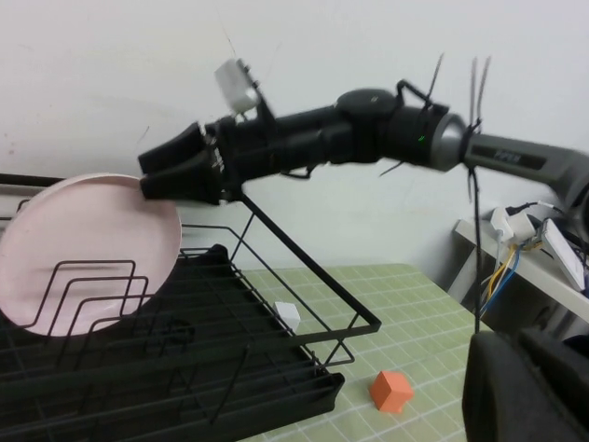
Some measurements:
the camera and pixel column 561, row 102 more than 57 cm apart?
yes
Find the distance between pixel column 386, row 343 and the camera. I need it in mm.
The depth of pixel column 386, row 343 is 869 mm.
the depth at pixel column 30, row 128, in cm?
The camera is separated from pixel column 30, row 128 by 61.7 cm.
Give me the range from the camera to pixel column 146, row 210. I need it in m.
In camera coordinates, pixel column 146, row 210 has a depth of 0.587 m.
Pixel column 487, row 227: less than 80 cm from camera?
no
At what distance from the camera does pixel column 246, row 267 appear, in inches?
Pixel column 246, row 267 lies at roughly 36.2 in from the camera.
